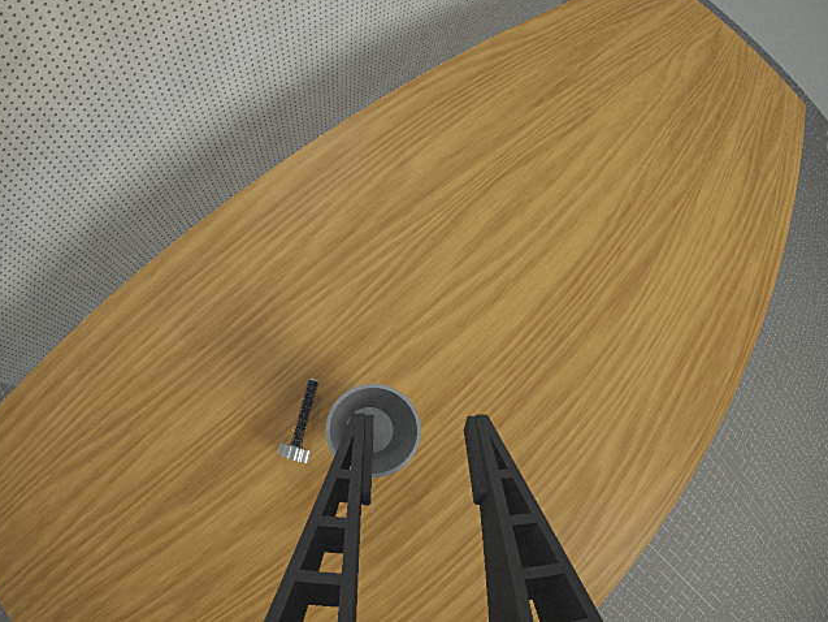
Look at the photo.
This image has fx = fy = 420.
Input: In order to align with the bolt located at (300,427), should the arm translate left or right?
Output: left
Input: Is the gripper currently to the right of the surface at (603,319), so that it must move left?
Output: No
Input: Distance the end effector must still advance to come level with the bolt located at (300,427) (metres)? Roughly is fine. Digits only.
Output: 0.16
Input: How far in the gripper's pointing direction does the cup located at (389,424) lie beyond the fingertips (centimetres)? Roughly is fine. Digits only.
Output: 18
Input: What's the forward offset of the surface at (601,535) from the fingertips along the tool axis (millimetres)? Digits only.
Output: 86
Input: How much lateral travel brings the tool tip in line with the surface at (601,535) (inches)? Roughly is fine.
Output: right by 8
